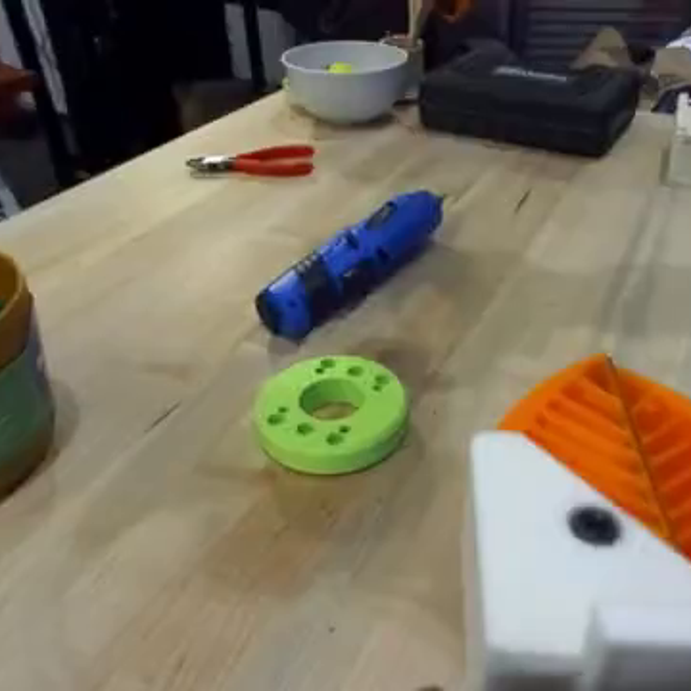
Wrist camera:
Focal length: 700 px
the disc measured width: 9 centimetres
